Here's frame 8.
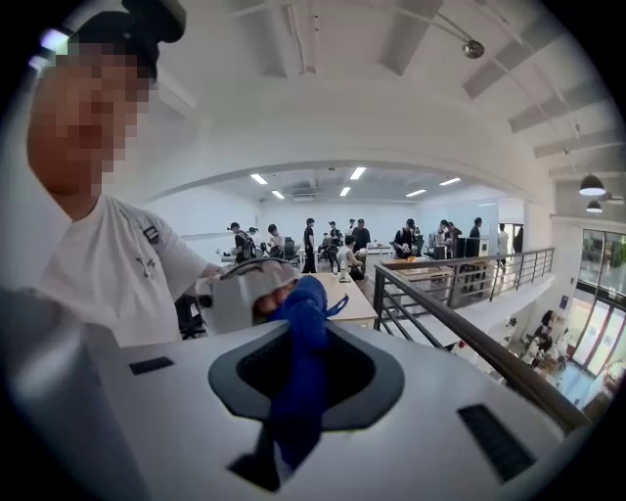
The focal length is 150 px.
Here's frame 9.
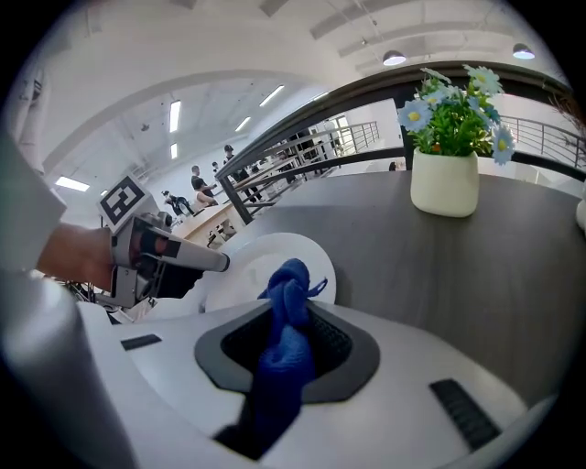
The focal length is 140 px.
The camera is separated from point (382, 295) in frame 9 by 0.15 metres.
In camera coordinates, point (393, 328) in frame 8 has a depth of 1.87 metres.
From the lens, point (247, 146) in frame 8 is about 1.44 metres away.
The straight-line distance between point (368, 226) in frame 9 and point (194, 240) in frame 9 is 0.95 metres.
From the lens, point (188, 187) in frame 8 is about 1.66 metres away.
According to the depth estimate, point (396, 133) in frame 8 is 1.34 metres from the camera.
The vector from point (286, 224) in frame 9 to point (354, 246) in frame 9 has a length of 0.21 metres.
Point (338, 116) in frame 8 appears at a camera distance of 1.34 metres.
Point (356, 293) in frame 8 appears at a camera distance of 1.58 metres.
